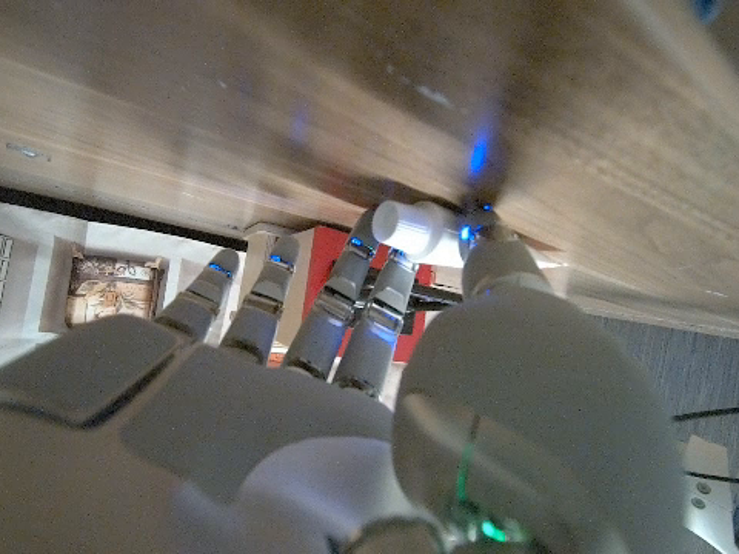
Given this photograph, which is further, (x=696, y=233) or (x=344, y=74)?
(x=696, y=233)

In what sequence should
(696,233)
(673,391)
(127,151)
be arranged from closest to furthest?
(696,233) → (127,151) → (673,391)

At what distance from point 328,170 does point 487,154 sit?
0.195 ft

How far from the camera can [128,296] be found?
569mm

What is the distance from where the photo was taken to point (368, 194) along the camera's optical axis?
0.505 ft

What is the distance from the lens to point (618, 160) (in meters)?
0.09

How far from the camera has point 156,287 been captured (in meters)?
0.59

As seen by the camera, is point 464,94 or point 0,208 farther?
point 0,208

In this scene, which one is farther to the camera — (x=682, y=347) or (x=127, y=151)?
(x=682, y=347)

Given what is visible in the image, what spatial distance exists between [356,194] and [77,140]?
0.451ft

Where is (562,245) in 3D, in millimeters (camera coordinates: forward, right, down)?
(182, 97, -15)

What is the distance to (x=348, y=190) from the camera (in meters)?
0.15

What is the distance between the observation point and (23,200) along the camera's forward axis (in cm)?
49.6

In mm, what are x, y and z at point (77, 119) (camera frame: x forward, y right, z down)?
(125, -113, -56)

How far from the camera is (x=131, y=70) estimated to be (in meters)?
0.08

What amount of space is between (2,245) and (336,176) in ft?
2.09

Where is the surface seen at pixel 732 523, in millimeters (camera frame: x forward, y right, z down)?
(264, 260, 166)

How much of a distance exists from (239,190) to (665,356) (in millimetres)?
1975

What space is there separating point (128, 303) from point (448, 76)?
2.211 feet

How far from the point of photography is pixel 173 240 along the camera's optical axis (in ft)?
1.96

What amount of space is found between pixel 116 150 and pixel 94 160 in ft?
0.16

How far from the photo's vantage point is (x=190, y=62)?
2.93 inches

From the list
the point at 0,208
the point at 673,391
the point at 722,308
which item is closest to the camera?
the point at 722,308
